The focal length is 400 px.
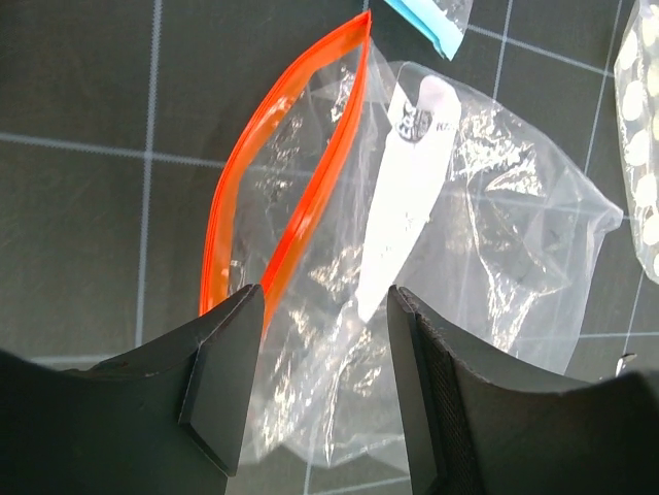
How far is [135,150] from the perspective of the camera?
19.9 centimetres

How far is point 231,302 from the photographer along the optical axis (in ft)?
0.388

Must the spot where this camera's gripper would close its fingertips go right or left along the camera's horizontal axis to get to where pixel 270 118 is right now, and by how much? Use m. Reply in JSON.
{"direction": "left", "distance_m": 0.026}

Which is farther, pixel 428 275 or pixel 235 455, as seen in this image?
pixel 428 275

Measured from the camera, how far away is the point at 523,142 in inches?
11.43

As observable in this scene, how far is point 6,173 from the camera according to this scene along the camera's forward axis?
0.597ft

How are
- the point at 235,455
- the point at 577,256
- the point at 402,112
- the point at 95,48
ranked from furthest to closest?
the point at 577,256 → the point at 402,112 → the point at 95,48 → the point at 235,455

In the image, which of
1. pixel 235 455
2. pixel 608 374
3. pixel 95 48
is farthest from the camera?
pixel 608 374

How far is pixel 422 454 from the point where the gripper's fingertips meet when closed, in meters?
0.069

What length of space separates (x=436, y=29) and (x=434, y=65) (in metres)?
0.029

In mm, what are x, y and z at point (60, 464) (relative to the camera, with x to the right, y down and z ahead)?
(-30, 24, 45)

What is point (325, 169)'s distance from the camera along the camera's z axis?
0.545 feet

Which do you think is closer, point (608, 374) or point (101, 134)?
point (101, 134)

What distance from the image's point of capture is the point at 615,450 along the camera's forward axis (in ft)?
0.119

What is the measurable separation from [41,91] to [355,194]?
0.164 m

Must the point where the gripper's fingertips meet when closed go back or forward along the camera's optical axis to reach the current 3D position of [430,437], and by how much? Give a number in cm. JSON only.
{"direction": "back", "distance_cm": 6.4}

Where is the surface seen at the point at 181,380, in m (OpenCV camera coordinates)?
(-0.026, 0.023, 0.070)

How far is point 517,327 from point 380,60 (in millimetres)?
228

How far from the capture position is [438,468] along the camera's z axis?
3.12 inches

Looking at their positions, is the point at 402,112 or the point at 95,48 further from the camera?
the point at 402,112

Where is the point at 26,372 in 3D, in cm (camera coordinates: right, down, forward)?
(-3.0, 1.2, 3.9)

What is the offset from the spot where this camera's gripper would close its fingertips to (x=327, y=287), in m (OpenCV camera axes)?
(0.001, 0.007, 0.101)

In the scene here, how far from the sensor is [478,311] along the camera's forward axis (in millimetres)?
303

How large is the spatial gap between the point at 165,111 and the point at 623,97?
32.8 cm

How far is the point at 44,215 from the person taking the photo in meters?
0.190

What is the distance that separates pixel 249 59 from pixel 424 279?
176 millimetres

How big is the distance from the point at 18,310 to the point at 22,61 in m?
0.115
